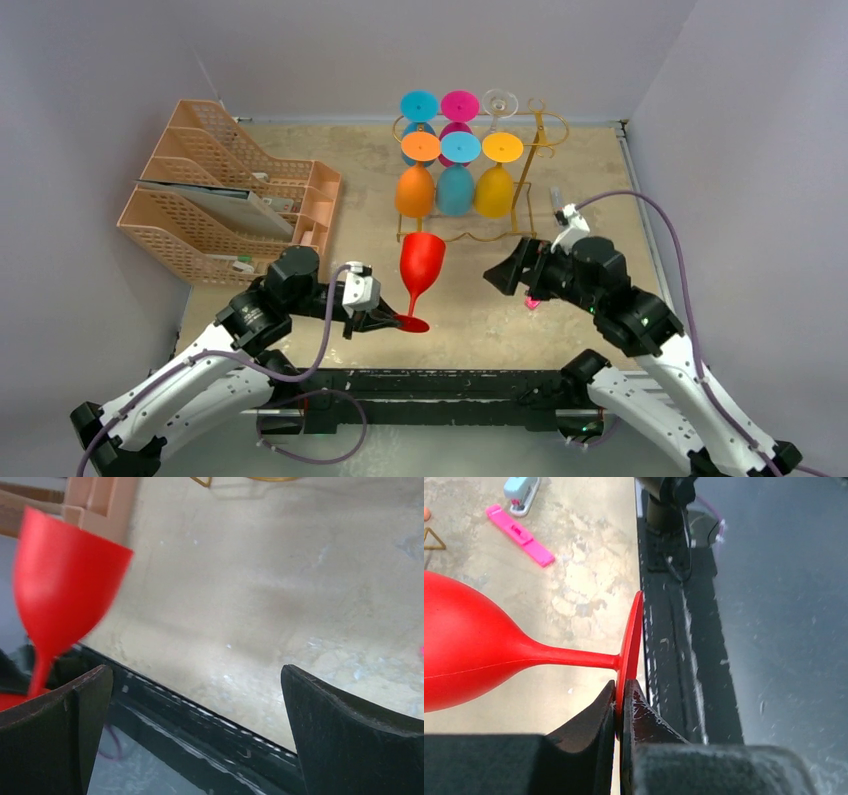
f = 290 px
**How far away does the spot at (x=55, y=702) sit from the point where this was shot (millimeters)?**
90 mm

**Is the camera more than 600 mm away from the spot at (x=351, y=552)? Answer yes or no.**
no

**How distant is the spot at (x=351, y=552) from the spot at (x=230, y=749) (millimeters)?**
281 mm

